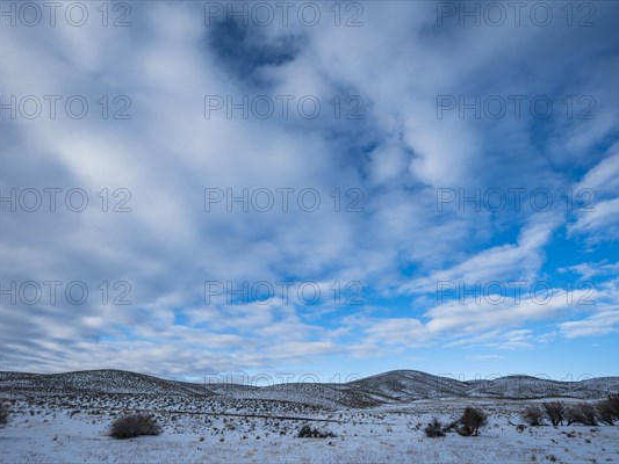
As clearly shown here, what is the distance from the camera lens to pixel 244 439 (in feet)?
82.2

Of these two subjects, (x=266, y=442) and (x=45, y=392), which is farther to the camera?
(x=45, y=392)

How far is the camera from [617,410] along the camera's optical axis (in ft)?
104

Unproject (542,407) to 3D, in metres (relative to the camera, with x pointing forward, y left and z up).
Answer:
(50.98, -30.15, -22.88)

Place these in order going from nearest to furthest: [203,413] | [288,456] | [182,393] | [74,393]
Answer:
[288,456] < [203,413] < [74,393] < [182,393]

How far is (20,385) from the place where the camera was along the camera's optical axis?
63.1 m

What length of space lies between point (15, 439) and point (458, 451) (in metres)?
22.9

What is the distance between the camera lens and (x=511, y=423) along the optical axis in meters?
34.4

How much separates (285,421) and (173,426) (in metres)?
10.4

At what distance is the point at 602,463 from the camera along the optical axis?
1746 centimetres

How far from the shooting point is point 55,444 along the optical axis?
2024 cm

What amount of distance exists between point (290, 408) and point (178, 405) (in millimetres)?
14374

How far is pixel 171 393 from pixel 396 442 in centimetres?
5586

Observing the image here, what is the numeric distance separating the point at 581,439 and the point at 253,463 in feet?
67.9

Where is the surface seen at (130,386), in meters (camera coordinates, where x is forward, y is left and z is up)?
(75.22, 33.23, -29.10)

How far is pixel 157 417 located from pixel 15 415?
9.93 m

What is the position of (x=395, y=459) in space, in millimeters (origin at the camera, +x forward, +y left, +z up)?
(18831, -4073, -10857)

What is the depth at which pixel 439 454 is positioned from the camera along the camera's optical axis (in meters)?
19.9

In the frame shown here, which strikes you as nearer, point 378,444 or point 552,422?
point 378,444

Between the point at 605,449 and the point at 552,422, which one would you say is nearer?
the point at 605,449

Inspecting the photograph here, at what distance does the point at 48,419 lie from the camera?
2903cm

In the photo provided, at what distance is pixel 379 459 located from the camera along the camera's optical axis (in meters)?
18.9

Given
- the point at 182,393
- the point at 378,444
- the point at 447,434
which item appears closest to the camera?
the point at 378,444
